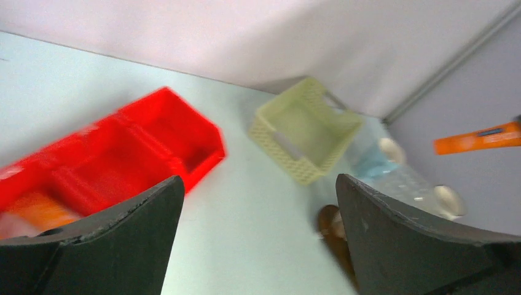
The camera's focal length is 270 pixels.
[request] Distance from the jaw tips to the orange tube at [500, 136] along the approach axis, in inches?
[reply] 7.4 in
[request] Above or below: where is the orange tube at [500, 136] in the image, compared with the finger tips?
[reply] above
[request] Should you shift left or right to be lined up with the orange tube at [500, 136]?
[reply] right
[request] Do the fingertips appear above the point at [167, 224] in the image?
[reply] yes
